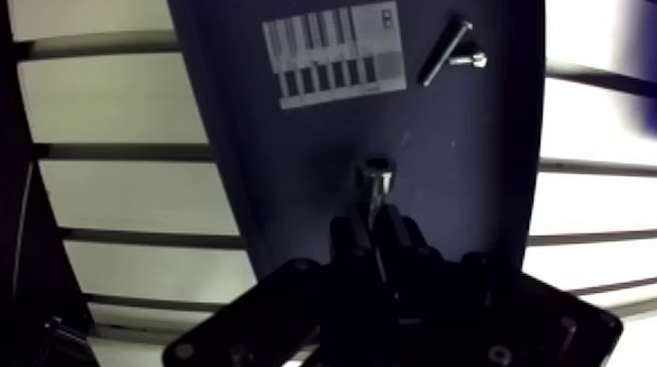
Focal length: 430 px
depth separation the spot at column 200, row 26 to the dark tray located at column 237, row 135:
2.5 centimeters.
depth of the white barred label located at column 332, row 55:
15.7 centimeters.
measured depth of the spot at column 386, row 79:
16.5 centimeters.
